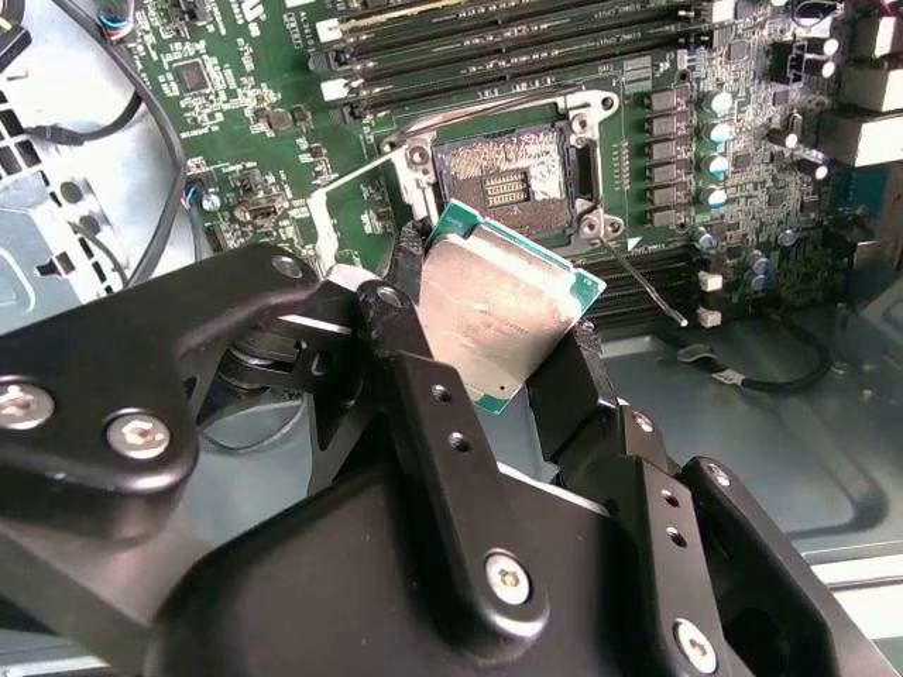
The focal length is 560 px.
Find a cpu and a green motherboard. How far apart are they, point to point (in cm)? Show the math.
Cpu: at (507, 318), depth: about 14.5 cm
Green motherboard: at (210, 85), depth: about 23.1 cm
Offset in the image plane: about 15.2 cm
Depth offset = 23.1 - 14.5 = 8.6 cm
Straight-line distance = sqrt(offset in the image plane^2 + depth offset^2) = sqrt(15.2^2 + 8.6^2) = 17.5 cm
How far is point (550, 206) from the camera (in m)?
0.255
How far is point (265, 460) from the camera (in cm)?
27.1
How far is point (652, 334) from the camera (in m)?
0.295
